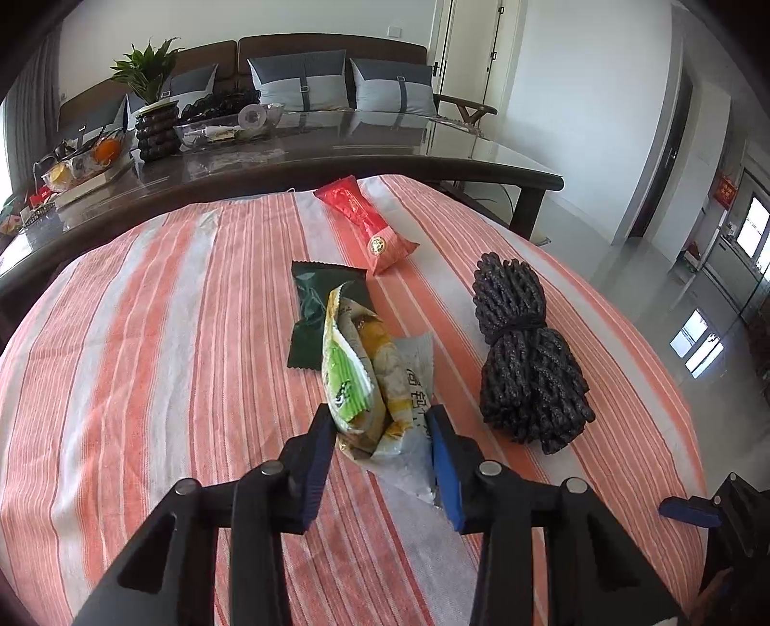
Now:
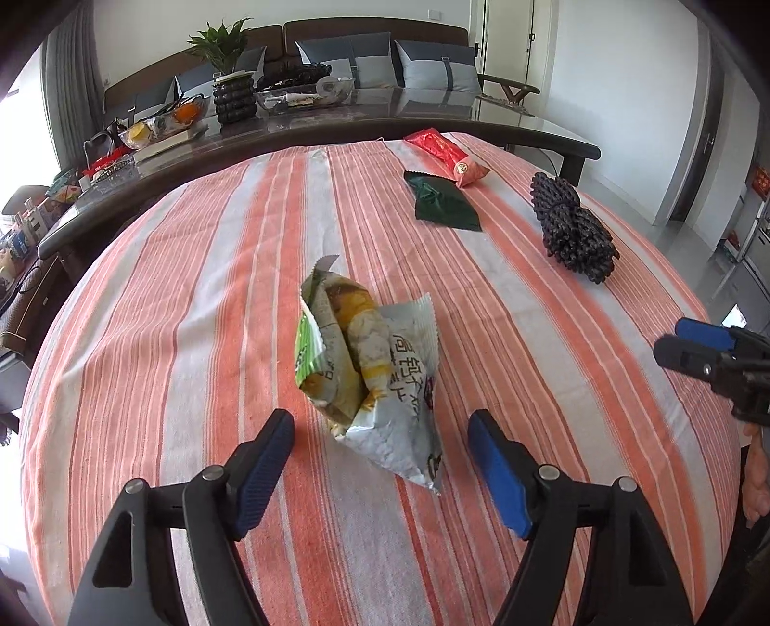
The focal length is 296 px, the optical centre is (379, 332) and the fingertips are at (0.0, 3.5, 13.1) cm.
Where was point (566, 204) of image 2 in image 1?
[526, 325]
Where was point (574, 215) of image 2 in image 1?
[536, 351]
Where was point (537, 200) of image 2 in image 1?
[482, 308]
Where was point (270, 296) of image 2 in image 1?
[117, 494]
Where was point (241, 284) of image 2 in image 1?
[92, 468]
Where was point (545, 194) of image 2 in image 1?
[494, 299]
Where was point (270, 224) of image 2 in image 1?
[125, 359]
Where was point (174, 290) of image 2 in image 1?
[46, 448]
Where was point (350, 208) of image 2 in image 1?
[212, 335]
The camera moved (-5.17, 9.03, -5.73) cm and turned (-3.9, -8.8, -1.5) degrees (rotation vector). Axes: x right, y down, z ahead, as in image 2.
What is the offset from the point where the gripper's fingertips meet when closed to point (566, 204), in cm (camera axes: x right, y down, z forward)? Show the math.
Match in image 1: (526, 325)
Lens distortion: too large to triangulate
Estimated depth ~ 18.4 cm
Right of the camera ~ 14.9 cm
Down from the camera ~ -10.2 cm
Offset = (right, down, depth) - fingertips = (14.9, -10.2, 18.4) - (0.0, 3.5, 13.1) = (14.9, -13.7, 5.3) cm
Between the fingers? no
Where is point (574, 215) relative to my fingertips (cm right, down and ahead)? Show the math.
Match in image 1: (536, 351)
Lens distortion: too large to triangulate
Estimated depth ~ 17.3 cm
Right of the camera ~ 14.6 cm
Down from the camera ~ -8.8 cm
Offset = (right, down, depth) - fingertips = (14.6, -8.8, 17.3) - (0.0, 3.5, 13.1) = (14.6, -12.3, 4.2) cm
Between the fingers? no
